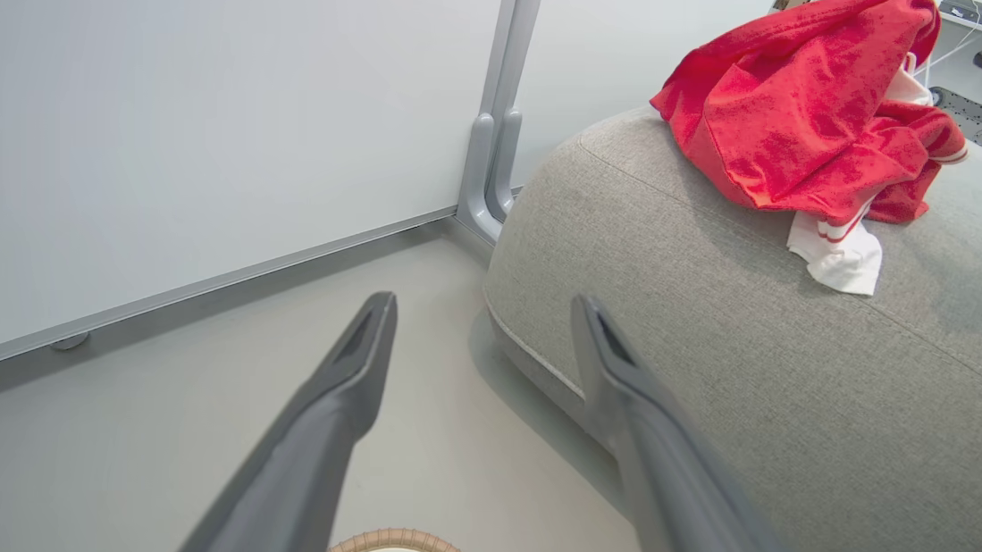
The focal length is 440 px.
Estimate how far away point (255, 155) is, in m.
0.471
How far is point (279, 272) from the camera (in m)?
0.648
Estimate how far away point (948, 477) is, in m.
0.260
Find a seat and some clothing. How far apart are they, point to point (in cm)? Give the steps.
Seat: at (792, 422), depth ≈ 31.2 cm
Clothing: at (792, 128), depth ≈ 29.4 cm
Offset across the image ≈ 21.1 cm
Depth offset = 31.2 - 29.4 = 1.8 cm
Distance = sqrt(offset across the image^2 + depth offset^2) = sqrt(21.1^2 + 1.8^2) = 21.2 cm
